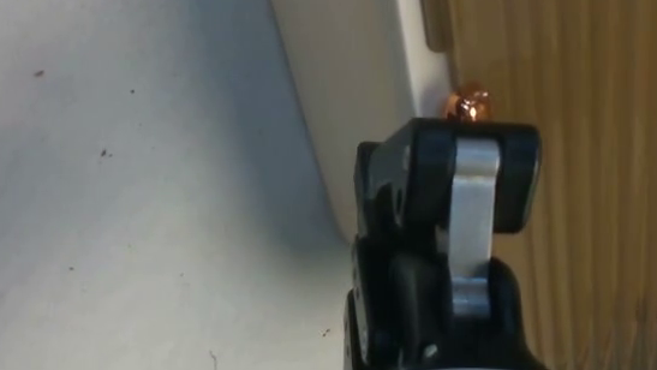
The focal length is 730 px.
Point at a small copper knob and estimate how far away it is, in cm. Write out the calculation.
Pixel: (467, 105)
Edge pixels: (447, 101), (489, 101)
Apparent span = 489 - 447 = 42 px
Real span ≈ 1.3 cm
Distance from the camera = focal length × real span / apparent span = 730 × 1.3 / 42 = 22.6 cm
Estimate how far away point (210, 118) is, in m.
0.354
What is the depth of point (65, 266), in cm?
35.0
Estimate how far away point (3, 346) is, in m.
0.353
